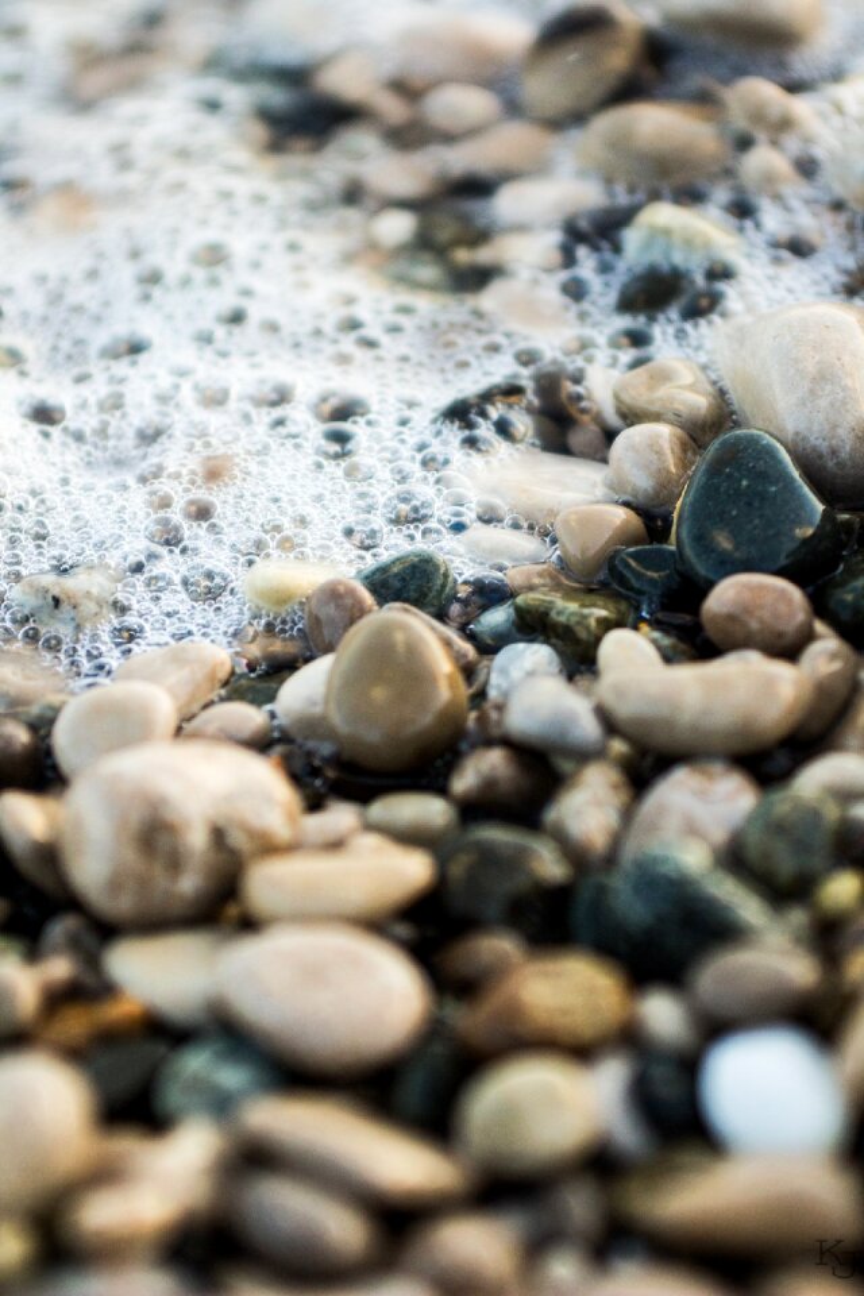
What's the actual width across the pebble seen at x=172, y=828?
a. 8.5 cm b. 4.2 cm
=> b.
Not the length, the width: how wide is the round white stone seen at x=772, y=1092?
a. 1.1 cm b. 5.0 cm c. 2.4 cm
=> c.
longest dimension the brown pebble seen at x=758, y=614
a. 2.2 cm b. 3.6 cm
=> a.
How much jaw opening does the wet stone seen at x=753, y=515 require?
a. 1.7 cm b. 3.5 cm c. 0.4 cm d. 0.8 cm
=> b.
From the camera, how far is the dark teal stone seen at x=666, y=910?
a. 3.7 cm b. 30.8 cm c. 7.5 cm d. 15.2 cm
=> b.
